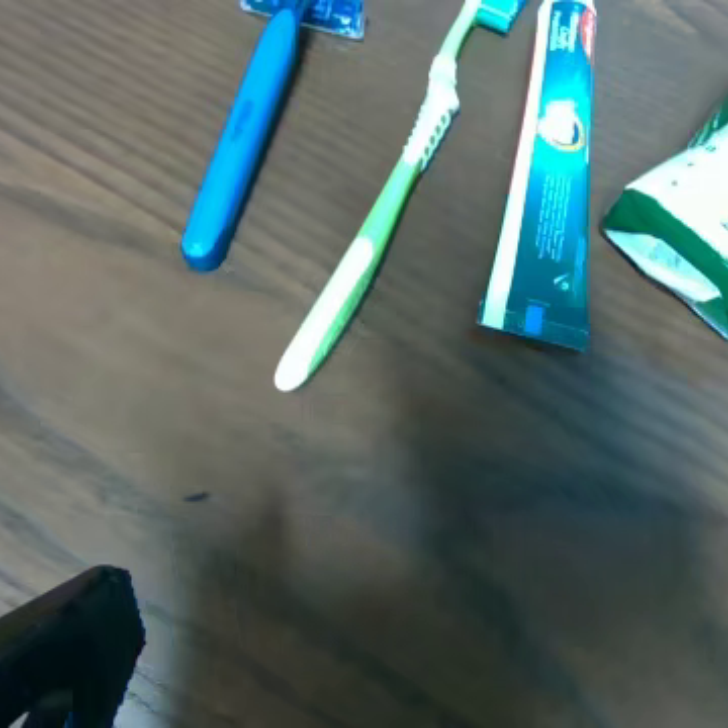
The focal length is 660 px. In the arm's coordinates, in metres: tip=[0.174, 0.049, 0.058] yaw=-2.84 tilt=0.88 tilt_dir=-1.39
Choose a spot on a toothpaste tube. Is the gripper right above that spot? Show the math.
Toothpaste tube: at (534, 302)
Spot straight below the gripper: (385, 620)
Gap right in the image ~ 0.040 m
Gap up in the image ~ 0.087 m
Image right, in the arm's axes = (cos(yaw), sin(yaw)) = (cos(-2.84), sin(-2.84)) = (-0.955, -0.297)
Image up, in the arm's axes = (-sin(yaw), cos(yaw)) = (0.297, -0.955)
Move = gap right * image right + gap up * image up = 0.040 * (-0.955, -0.297) + 0.087 * (0.297, -0.955) = (-0.012, -0.095) m
New position = tip + move = (0.174, 0.049) + (-0.012, -0.095) = (0.162, -0.046) m
Length of the move = sqrt((-0.012)**2 + (-0.095)**2) = 0.096 m
Lined up (within 0.02 m)? 0.096 >= 0.02, so no
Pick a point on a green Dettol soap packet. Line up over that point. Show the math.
Green Dettol soap packet: at (718, 221)
Spot straight below the gripper: (385, 620)
Gap right in the image ~ 0.087 m
Gap up in the image ~ 0.104 m
Image right, in the arm's axes = (cos(yaw), sin(yaw)) = (cos(-2.84), sin(-2.84)) = (-0.955, -0.297)
Image up, in the arm's axes = (-sin(yaw), cos(yaw)) = (0.297, -0.955)
Move = gap right * image right + gap up * image up = 0.087 * (-0.955, -0.297) + 0.104 * (0.297, -0.955) = (-0.052, -0.125) m
New position = tip + move = (0.174, 0.049) + (-0.052, -0.125) = (0.122, -0.076) m
Length of the move = sqrt((-0.052)**2 + (-0.125)**2) = 0.135 m
Lined up already (within 0.02 m)? 0.135 >= 0.02, so no
